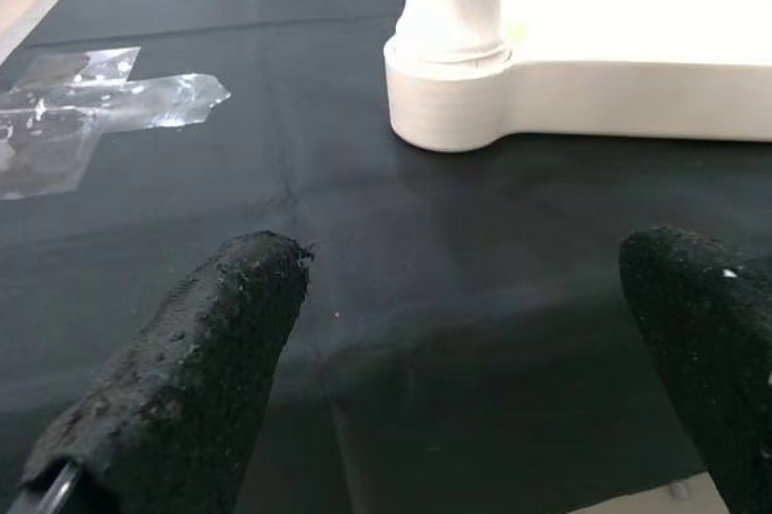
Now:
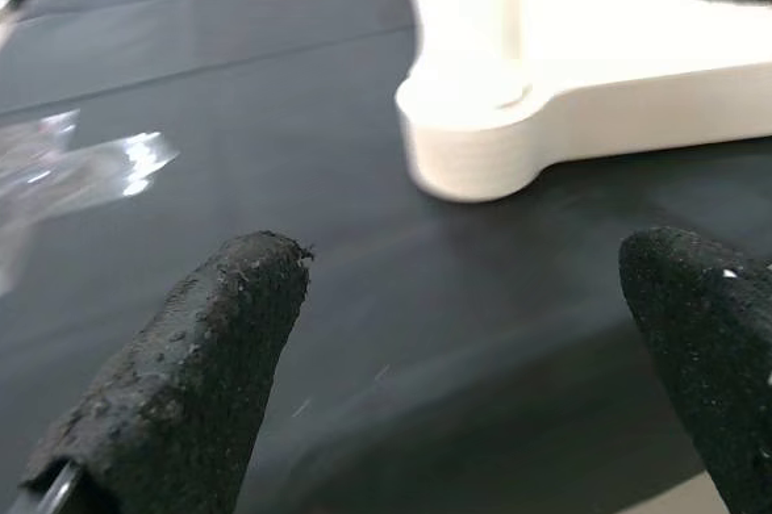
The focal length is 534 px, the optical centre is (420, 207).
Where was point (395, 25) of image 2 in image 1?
hidden
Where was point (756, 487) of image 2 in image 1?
on the gripper
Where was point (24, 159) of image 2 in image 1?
[91, 82]
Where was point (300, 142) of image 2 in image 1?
[349, 98]
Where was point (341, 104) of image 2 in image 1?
hidden
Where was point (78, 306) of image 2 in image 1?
[132, 210]
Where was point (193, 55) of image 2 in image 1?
[254, 12]
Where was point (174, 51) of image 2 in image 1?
[236, 6]
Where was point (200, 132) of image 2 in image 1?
[255, 78]
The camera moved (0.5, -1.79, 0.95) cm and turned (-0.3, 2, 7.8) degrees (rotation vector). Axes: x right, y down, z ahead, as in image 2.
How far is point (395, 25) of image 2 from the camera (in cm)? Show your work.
Match in image 1: hidden, so can't triangulate
Depth by eye ≈ 34.9 cm
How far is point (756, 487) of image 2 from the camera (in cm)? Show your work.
Match in image 1: it moves with the camera, so can't triangulate
Depth by eye ≈ 6.4 cm
